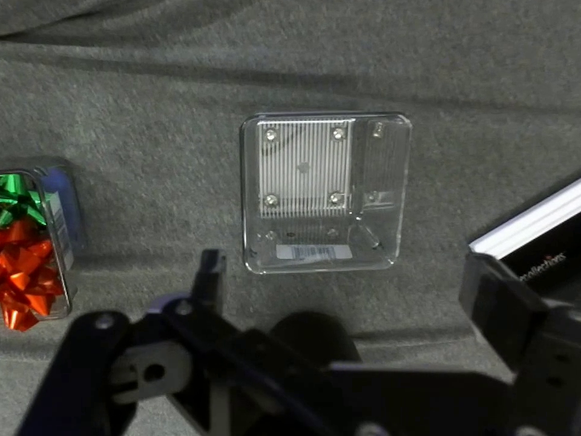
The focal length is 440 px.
depth of point (x=348, y=283)	38.8 centimeters
point (x=235, y=145) distance from viewpoint	33.2 centimeters
deeper object, point (x=428, y=392) vs point (x=31, y=297)	Point (x=31, y=297)
point (x=445, y=25) distance from viewpoint	32.1 centimeters
point (x=460, y=29) z-depth	32.4 centimeters
point-to-point distance point (x=348, y=283)–point (x=198, y=237)	13.5 centimeters
